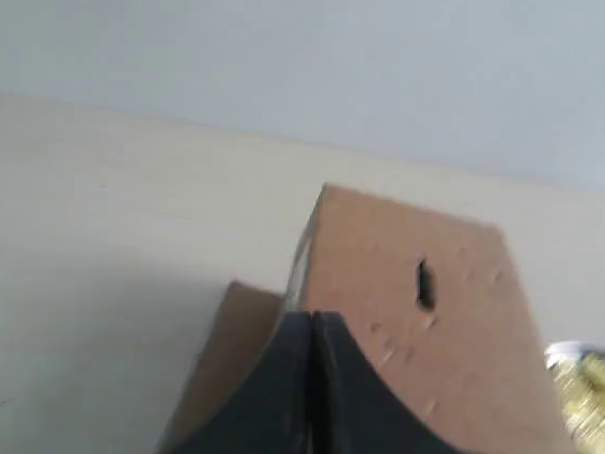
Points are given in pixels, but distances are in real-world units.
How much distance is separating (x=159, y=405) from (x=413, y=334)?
0.533 feet

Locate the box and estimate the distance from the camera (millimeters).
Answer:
(464,331), 276 millimeters

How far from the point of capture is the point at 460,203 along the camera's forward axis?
0.642 meters

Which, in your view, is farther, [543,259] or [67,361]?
[543,259]

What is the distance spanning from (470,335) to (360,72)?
431mm

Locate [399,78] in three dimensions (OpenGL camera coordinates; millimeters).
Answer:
(118, 181, -635)

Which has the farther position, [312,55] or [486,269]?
[312,55]

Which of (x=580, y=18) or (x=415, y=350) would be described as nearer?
(x=415, y=350)

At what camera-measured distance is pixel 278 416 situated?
7.5cm

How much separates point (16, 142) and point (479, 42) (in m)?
0.518

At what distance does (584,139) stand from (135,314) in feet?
2.000

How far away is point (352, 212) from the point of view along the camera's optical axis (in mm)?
351

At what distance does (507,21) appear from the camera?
59.5 centimetres

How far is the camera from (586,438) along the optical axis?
1.204ft

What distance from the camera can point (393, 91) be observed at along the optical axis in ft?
2.114

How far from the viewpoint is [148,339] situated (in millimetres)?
364

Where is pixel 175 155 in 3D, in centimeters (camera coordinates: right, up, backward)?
(-14.1, 8.0, -58.8)

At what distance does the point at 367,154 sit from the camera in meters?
0.696
